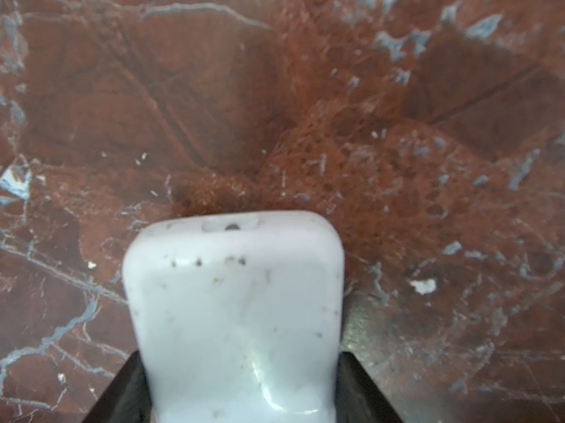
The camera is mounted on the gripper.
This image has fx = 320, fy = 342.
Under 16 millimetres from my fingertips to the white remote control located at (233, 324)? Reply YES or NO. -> NO
